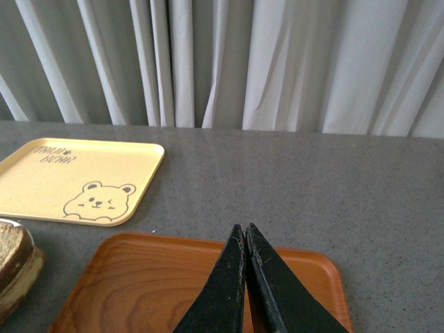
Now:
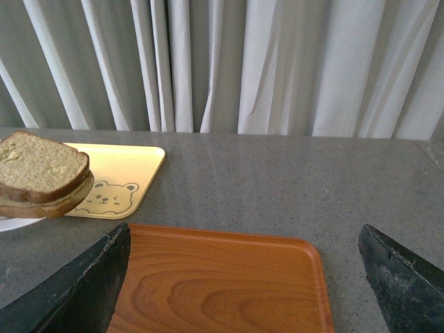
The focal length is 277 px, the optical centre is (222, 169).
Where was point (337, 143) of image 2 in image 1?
[350, 141]
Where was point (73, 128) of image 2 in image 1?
[66, 122]
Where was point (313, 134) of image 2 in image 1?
[324, 131]
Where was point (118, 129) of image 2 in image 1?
[115, 123]
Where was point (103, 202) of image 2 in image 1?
[96, 206]
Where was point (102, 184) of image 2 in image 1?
[95, 186]
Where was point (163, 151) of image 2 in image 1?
[162, 148]
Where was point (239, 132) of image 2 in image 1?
[244, 128]
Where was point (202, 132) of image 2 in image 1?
[204, 127]
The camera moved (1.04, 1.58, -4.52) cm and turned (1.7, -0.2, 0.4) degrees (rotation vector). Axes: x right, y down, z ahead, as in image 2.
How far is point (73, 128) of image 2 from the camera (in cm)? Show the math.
Same point in image 1: (66, 122)
Lens distortion: small
Without the rotation = (66, 122) rotated by (-1.7, 0.2, -0.4) degrees = (68, 132)
Parallax in x = 68 - 73 = -5 px, too small to triangulate
Depth ≈ 75.0 cm
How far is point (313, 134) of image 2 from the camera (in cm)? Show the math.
Same point in image 1: (324, 131)
Lens distortion: small
Without the rotation = (324, 131) rotated by (-1.7, 0.2, -0.4) degrees = (324, 139)
Parallax in x = 324 - 313 = 11 px
Pixels from centre = 324 - 222 = 102 px
Depth = (focal length · move right - pixels from centre · move ahead) / parallax = (277 · 1.04 - 102 · (-4.52)) / 11 = (288.08 - (-461.04)) / 11 = 749.12 / 11 = 68.1 cm
